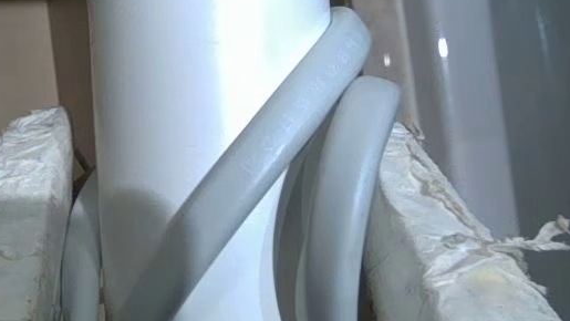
> Please tell me the depth of the spot at pixel (395, 32) as seen from the camera.
54.8cm
> If I'm looking through this camera, how far away is the spot at pixel (19, 91)?
68.4cm
> Is it more than 40cm from the camera to the spot at pixel (7, 45)?
yes
> Estimate the true distance between the spot at pixel (493, 110) and the spot at pixel (395, 32).
9.1cm
